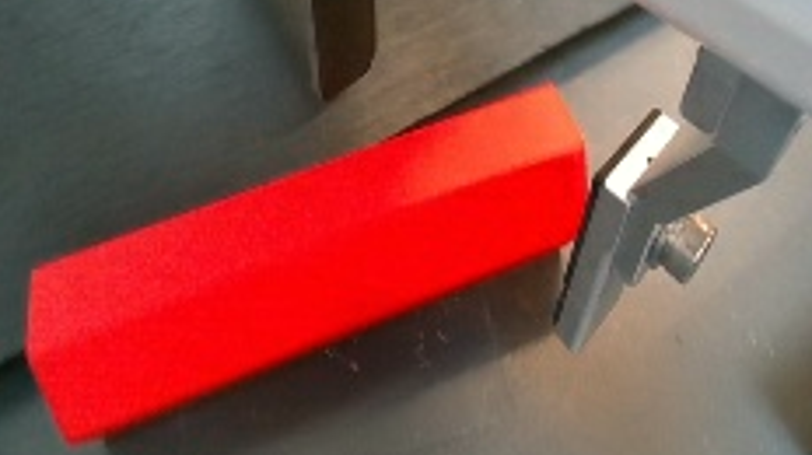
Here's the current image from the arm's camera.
<question>How big is the red bar along its longest side? Answer in cm. Number only.</question>
<answer>15</answer>
<question>Give the depth of the red bar relative to the camera. Answer in cm. Number only.</question>
<answer>13</answer>
